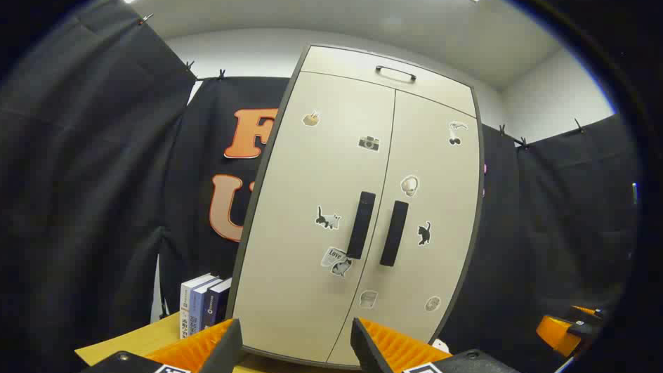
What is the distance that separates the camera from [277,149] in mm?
490

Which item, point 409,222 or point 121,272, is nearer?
point 409,222

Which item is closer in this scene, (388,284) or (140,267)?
(388,284)

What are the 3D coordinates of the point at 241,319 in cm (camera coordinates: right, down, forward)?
(-20.6, 35.8, 41.6)

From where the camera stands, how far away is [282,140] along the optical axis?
49.5 centimetres

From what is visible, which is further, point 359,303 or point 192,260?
point 192,260

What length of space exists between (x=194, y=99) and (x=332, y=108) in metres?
0.96

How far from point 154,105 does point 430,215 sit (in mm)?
1162

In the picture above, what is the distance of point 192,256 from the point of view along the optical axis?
92.4cm

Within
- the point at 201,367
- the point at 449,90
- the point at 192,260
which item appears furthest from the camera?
the point at 192,260

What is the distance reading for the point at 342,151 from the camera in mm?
496

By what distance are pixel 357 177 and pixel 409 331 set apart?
0.45 meters

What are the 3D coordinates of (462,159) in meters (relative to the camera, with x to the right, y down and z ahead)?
(0.341, -0.089, 0.511)

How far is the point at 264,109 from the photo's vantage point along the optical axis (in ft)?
3.40

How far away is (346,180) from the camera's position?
0.48m

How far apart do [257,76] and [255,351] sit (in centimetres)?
140.3

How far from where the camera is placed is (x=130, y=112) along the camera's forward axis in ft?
1.93

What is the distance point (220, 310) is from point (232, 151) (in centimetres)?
80.2

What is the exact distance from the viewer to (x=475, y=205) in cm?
48.8

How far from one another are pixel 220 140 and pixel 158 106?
39.0 cm

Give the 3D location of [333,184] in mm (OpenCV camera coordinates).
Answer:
(6, -5, 481)

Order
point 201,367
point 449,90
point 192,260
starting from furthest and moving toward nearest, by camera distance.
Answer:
point 192,260 → point 449,90 → point 201,367

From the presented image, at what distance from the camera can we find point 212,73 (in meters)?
1.07
